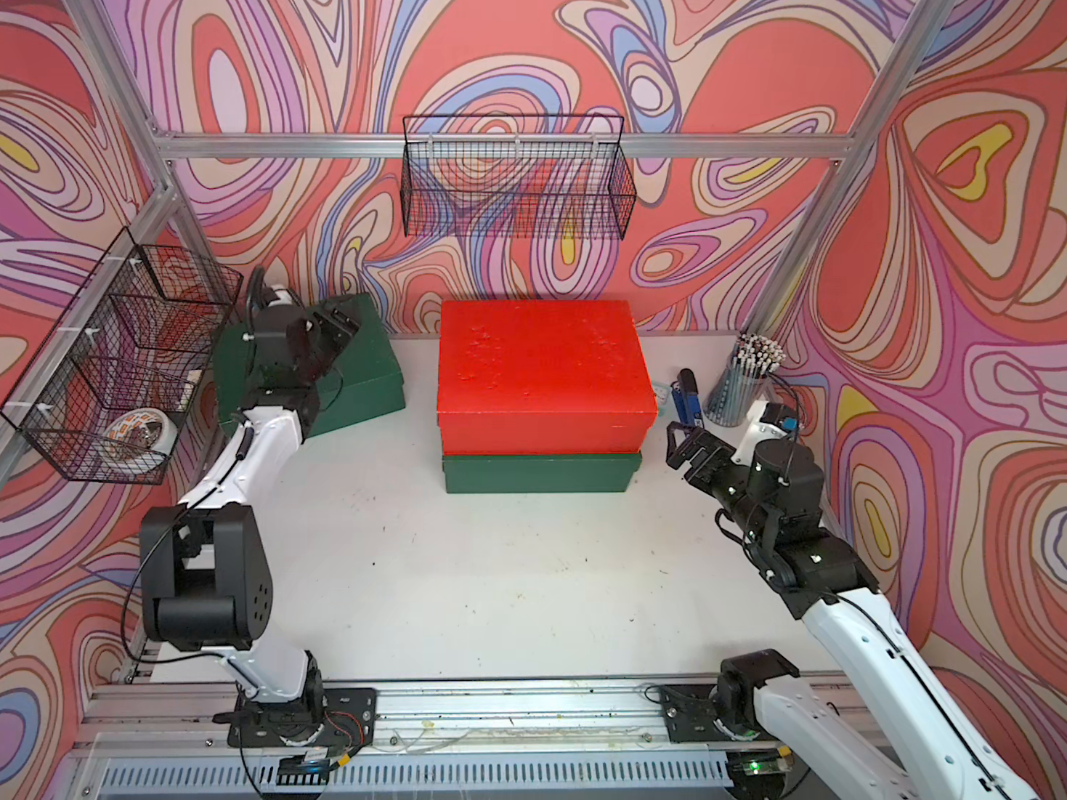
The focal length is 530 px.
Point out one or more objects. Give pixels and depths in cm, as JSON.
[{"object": "red shoebox", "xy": [512, 378], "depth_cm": 86.9}, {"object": "teal square clock", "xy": [664, 401], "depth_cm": 107.9}, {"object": "blue black stapler", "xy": [685, 394], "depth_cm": 107.6}, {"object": "mesh cup of pencils", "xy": [737, 394], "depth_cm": 100.4}]
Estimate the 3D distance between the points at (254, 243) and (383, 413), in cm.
43.0
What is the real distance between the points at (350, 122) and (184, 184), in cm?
33.8
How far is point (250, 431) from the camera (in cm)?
57.2
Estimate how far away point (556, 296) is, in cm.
118.8
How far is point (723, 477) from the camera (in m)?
0.665
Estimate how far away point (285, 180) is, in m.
0.973
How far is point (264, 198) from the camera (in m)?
1.003
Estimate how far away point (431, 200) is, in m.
1.017
